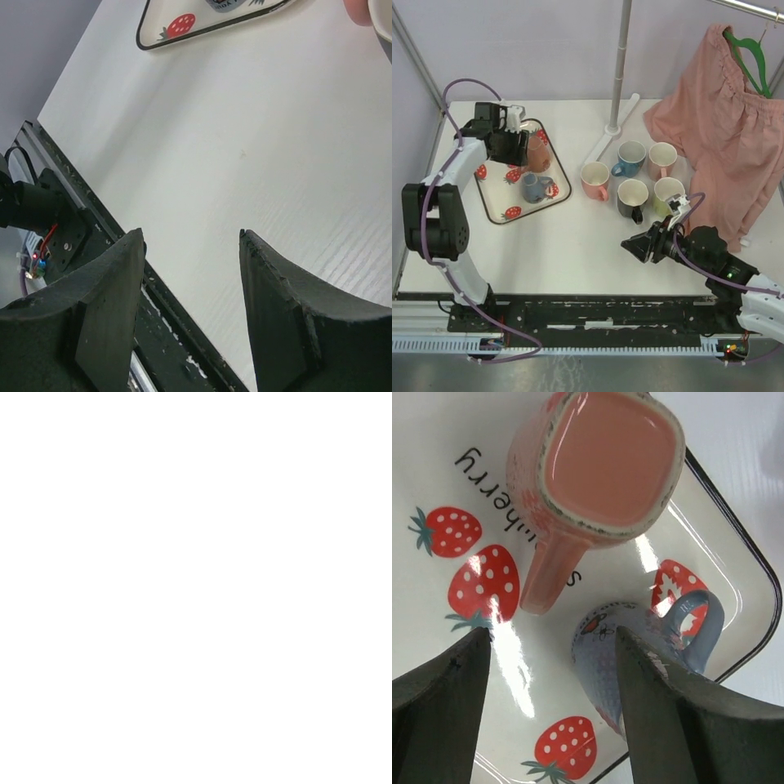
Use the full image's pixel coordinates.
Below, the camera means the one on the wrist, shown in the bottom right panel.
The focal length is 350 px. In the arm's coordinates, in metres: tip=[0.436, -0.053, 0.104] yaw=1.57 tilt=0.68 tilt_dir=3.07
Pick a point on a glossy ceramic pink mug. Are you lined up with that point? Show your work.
Glossy ceramic pink mug: at (608, 461)
Where the gripper would land if lowered straight down: (544, 589)
Gap right in the picture: about 0.018 m
Gap up in the picture: about 0.067 m
Picture right, in the arm's axes = (cos(yaw), sin(yaw)) = (cos(1.57), sin(1.57)) = (0.001, 1.000)
Picture up, in the arm's axes = (-sin(yaw), cos(yaw)) = (-1.000, 0.001)
Move = gap right * picture right + gap up * picture up = 0.018 * (0.001, 1.000) + 0.067 * (-1.000, 0.001) = (-0.067, 0.018) m
New position = tip + move = (0.436, -0.053) + (-0.067, 0.018) = (0.369, -0.035) m
Distance to move = sqrt((-0.067)^2 + 0.018^2) = 0.069 m
Lined up (within 0.02 m)? 0.069 >= 0.02, so no
